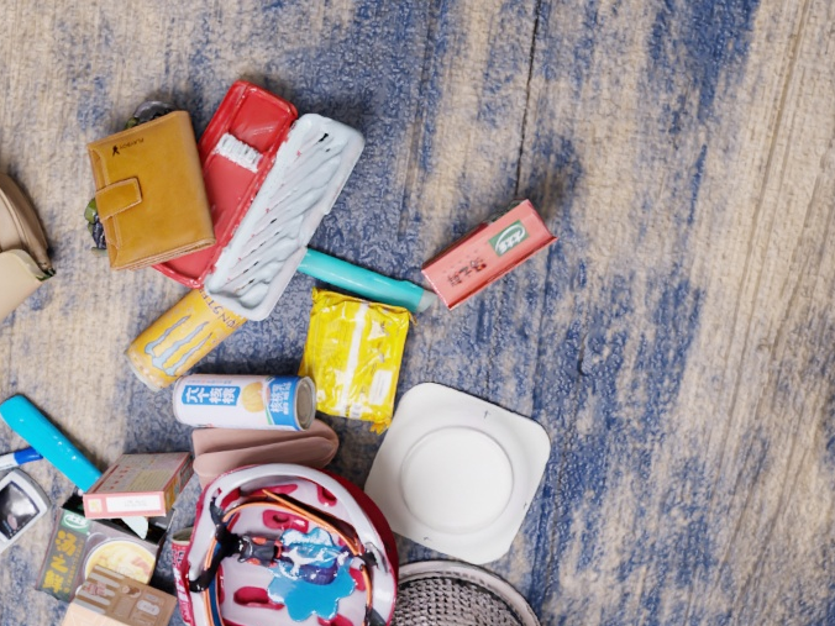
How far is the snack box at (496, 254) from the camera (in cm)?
104.4
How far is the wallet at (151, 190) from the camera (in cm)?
106.5
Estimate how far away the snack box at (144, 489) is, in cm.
111.6
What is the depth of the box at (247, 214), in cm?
106.8
